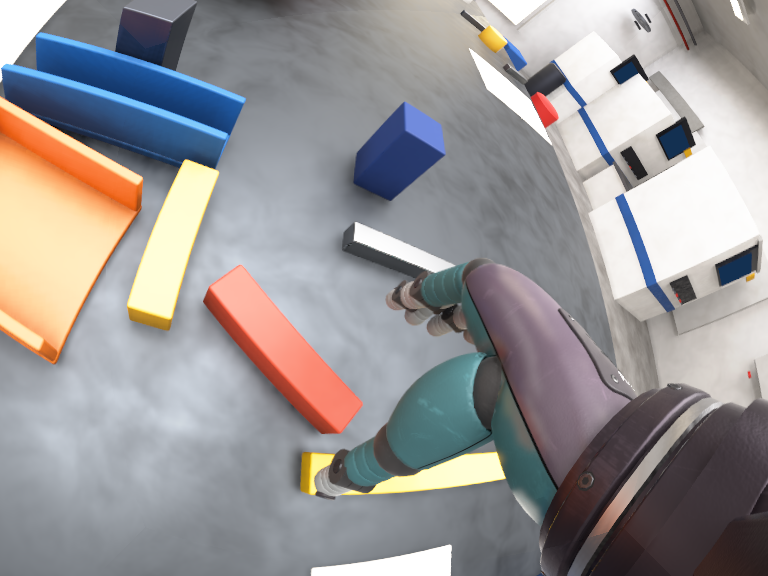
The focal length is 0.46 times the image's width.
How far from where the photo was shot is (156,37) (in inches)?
7.42

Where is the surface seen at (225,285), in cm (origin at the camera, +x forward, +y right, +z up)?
(21.2, -10.2, 0.2)

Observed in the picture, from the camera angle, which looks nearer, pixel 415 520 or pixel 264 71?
pixel 415 520

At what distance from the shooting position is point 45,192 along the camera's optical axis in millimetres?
165

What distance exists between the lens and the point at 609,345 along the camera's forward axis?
2.186 ft

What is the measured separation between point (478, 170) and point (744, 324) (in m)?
5.66

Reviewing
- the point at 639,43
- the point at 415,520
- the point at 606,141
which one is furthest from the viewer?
the point at 639,43

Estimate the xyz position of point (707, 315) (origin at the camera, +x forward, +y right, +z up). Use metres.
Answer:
(3.611, 4.700, -0.400)

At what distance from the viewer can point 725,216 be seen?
2.54 metres

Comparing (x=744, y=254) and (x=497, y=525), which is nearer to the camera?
(x=497, y=525)

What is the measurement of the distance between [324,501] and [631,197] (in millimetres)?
4885

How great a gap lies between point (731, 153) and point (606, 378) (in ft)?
23.31

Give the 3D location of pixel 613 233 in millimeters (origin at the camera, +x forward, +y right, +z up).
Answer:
(3811, 2917, 693)

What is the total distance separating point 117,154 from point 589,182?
574.9 cm

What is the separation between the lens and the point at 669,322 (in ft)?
13.90

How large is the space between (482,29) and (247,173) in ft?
4.63

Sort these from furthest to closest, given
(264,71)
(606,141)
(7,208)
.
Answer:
(606,141) > (264,71) > (7,208)

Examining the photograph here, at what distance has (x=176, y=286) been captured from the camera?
191 millimetres

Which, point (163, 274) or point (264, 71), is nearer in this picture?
point (163, 274)

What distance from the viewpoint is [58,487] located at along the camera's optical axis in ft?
0.40

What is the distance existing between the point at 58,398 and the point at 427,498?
29.5 centimetres

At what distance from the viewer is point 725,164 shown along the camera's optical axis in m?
3.66

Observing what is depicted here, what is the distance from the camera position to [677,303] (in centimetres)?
369.6
